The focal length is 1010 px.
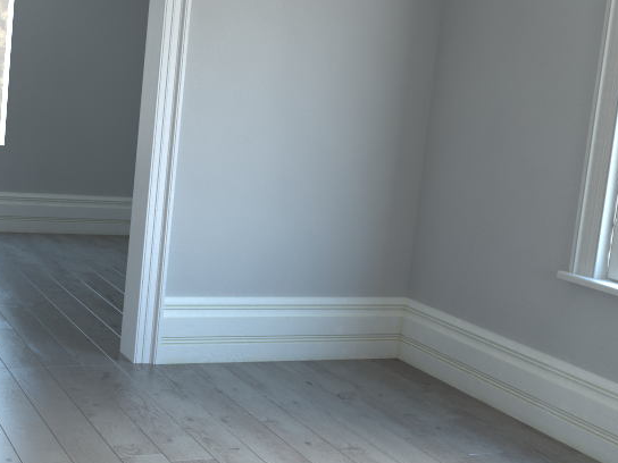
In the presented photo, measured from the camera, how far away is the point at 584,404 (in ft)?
15.4

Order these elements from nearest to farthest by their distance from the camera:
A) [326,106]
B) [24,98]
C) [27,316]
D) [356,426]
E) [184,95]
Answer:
[356,426] → [184,95] → [326,106] → [27,316] → [24,98]

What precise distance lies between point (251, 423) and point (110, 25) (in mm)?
5400

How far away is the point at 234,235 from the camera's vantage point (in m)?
5.38

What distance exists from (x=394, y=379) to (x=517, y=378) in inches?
27.9

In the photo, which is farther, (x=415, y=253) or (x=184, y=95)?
(x=415, y=253)

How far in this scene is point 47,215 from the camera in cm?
889

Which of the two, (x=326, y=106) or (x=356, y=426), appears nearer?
(x=356, y=426)

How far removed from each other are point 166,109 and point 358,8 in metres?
1.24

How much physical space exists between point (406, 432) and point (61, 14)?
557 cm

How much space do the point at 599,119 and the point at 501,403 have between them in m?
1.49

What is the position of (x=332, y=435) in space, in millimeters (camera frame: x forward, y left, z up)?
(4496, -99, -898)

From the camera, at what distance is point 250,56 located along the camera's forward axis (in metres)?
5.24

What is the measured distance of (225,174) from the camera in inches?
208

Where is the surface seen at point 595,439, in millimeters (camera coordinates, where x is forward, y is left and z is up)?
(4628, -1257, -919)

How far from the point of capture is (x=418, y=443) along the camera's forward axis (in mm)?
4537

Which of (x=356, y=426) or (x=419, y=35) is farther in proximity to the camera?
(x=419, y=35)

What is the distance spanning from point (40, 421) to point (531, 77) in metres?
2.87

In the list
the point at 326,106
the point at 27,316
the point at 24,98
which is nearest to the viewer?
the point at 326,106

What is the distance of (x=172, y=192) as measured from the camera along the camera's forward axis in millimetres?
5116

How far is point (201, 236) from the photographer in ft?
17.3

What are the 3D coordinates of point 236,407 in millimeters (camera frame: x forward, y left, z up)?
(4698, 337, -822)

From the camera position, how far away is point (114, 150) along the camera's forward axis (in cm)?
913
